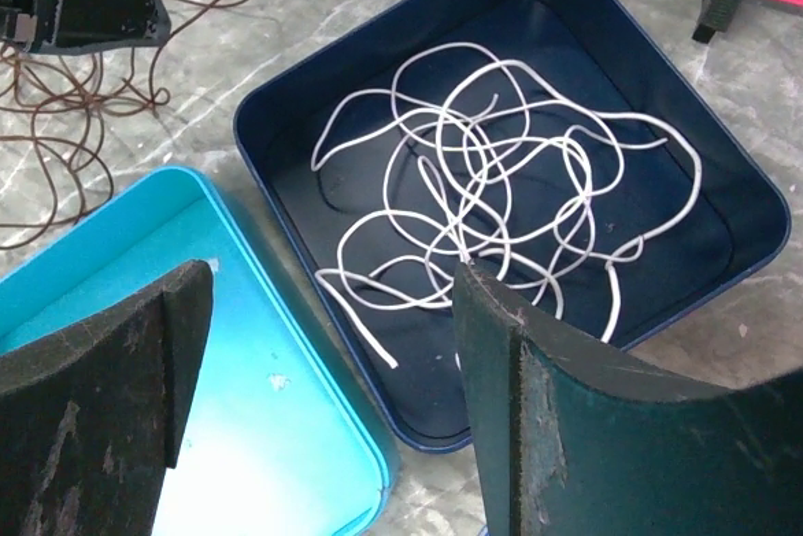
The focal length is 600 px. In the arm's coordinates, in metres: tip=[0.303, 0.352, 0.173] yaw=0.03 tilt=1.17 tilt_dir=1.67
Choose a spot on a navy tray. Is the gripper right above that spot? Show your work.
Navy tray: at (522, 2)
Spot straight below the gripper: (394, 331)
Offset right in the picture ≈ 0.076 m
Offset up in the picture ≈ 0.178 m
Picture right, in the arm's axes = (cos(yaw), sin(yaw)) = (cos(0.03), sin(0.03)) = (1.000, 0.030)
Picture up, in the arm's axes = (-sin(yaw), cos(yaw)) = (-0.030, 1.000)
Move = offset right · picture right + offset up · picture up = 0.076 · (1.000, 0.030) + 0.178 · (-0.030, 1.000) = (0.071, 0.180) m
New position = tip + move = (0.303, 0.352) + (0.071, 0.180) = (0.374, 0.532) m
Length of the move = √(0.071² + 0.180²) = 0.193 m
Lined up (within 0.02 m)? 0.193 ≥ 0.02, so no
